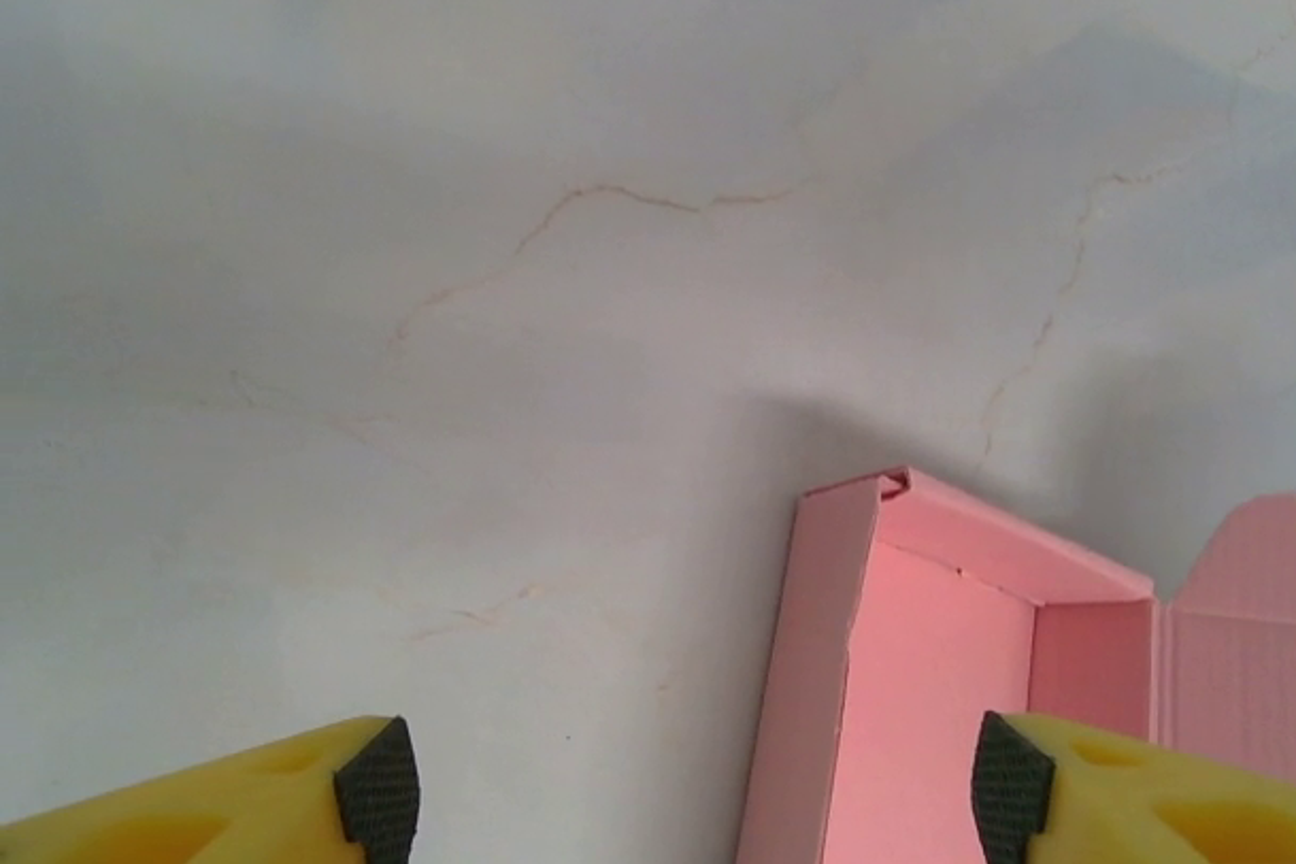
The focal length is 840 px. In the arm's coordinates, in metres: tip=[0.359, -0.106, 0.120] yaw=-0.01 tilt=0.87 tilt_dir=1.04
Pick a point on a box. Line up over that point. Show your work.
Box: at (933, 611)
Where the gripper would land: (454, 724)
Offset right in the picture ≈ 0.142 m
Offset up in the picture ≈ 0.027 m
Picture right, in the arm's axes = (cos(yaw), sin(yaw)) = (cos(-0.01), sin(-0.01)) = (1.000, -0.010)
Picture up, in the arm's axes = (-sin(yaw), cos(yaw)) = (0.010, 1.000)
Move = offset right × picture right + offset up × picture up = 0.142 × (1.000, -0.010) + 0.027 × (0.010, 1.000) = (0.142, 0.026) m
New position = tip + move = (0.359, -0.106) + (0.142, 0.026) = (0.501, -0.080) m
Distance to move = √(0.142² + 0.026²) = 0.144 m
Lined up to begin with (within 0.02 m)? 0.144 ≥ 0.02, so no
